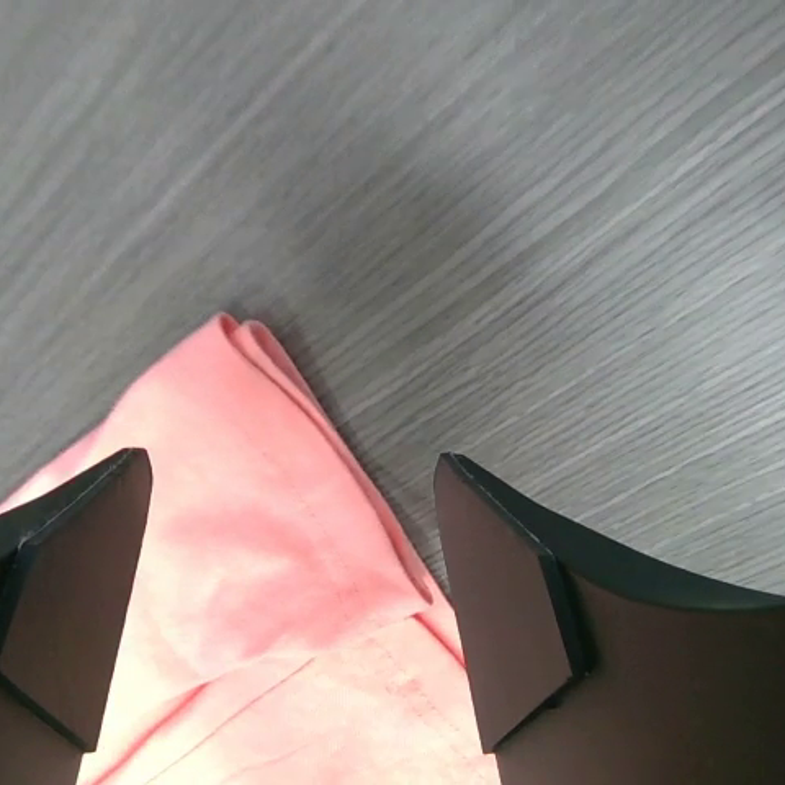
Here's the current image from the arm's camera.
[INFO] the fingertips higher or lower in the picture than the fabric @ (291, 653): higher
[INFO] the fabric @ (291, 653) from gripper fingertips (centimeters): 11.1
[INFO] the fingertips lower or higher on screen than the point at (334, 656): higher
